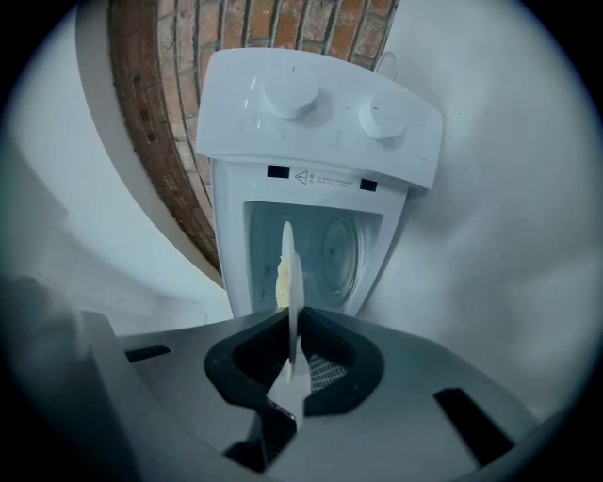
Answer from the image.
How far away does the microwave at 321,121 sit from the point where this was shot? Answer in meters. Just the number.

0.097

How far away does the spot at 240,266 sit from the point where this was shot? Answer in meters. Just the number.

0.183

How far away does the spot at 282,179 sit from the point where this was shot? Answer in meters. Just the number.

0.143

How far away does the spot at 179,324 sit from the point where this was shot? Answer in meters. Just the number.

1.921

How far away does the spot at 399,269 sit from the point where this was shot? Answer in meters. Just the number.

0.190

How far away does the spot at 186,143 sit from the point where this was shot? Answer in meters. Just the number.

0.311

